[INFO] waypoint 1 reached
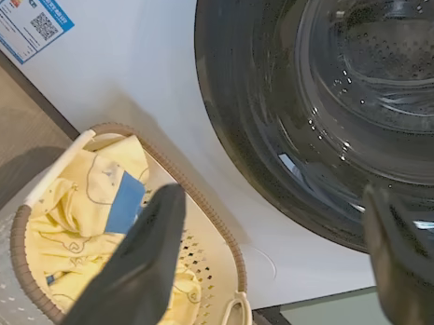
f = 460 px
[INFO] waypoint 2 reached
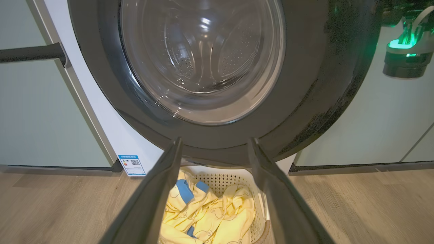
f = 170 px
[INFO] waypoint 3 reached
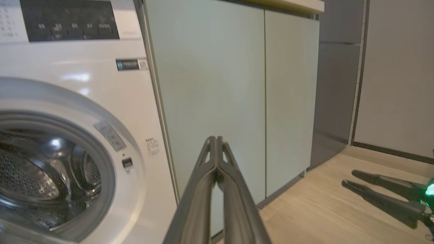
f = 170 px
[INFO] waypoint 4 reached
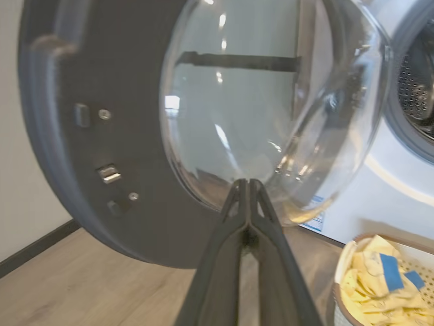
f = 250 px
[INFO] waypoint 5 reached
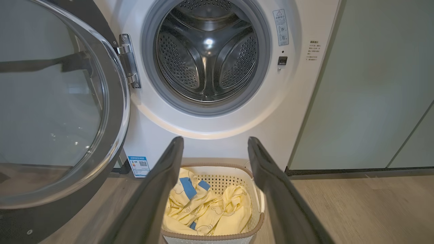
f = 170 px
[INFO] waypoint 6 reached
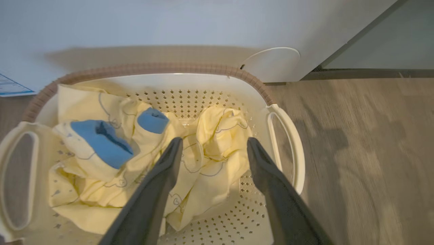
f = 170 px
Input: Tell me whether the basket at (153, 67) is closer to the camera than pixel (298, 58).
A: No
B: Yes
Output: B: Yes
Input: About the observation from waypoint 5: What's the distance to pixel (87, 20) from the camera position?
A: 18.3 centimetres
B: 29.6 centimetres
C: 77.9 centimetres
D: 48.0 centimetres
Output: B: 29.6 centimetres
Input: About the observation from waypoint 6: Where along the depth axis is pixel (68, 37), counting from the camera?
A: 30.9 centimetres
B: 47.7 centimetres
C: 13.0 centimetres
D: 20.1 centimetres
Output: D: 20.1 centimetres
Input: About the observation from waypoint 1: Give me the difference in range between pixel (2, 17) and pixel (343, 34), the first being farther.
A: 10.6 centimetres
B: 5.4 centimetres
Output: A: 10.6 centimetres
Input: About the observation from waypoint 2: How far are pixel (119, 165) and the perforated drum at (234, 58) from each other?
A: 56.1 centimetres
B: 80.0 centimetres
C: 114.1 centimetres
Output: A: 56.1 centimetres
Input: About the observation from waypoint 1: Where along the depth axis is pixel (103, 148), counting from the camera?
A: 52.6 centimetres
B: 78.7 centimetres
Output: A: 52.6 centimetres
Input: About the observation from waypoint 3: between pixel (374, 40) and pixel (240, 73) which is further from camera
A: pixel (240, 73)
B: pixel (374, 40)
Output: B: pixel (374, 40)
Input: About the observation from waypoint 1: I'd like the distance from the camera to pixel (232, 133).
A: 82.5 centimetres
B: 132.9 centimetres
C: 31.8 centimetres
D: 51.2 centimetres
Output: D: 51.2 centimetres
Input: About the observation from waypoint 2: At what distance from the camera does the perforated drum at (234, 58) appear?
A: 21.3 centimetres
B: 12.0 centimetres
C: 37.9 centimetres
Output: C: 37.9 centimetres
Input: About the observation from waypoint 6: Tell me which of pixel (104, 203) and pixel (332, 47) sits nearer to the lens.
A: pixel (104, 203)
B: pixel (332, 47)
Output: A: pixel (104, 203)
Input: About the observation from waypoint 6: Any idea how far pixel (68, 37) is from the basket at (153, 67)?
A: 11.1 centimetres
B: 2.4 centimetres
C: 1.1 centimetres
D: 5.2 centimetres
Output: A: 11.1 centimetres
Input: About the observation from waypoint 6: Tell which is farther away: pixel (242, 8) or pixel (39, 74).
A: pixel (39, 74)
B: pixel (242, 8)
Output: A: pixel (39, 74)
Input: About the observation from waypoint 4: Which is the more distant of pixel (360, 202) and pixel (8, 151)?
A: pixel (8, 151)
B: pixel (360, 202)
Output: A: pixel (8, 151)
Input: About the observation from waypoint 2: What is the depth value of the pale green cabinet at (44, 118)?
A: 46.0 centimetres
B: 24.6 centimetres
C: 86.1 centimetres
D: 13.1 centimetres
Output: A: 46.0 centimetres
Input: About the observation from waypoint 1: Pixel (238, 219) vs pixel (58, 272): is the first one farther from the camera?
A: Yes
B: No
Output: A: Yes
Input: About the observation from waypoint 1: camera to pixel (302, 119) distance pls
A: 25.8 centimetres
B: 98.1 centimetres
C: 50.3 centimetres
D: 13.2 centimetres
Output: C: 50.3 centimetres
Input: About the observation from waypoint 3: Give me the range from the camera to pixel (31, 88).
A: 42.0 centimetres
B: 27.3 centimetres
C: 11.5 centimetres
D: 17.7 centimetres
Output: B: 27.3 centimetres
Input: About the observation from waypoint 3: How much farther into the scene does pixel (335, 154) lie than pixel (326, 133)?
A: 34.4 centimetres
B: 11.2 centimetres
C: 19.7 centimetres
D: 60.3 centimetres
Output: C: 19.7 centimetres
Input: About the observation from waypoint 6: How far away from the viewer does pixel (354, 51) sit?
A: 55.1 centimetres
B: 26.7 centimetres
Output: B: 26.7 centimetres
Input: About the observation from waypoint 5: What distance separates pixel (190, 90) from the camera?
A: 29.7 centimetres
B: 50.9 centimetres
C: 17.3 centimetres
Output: B: 50.9 centimetres
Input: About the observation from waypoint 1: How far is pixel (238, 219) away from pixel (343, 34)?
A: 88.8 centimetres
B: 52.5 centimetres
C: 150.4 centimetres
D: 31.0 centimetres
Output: D: 31.0 centimetres
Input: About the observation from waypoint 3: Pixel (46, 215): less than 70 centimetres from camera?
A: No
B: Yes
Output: B: Yes
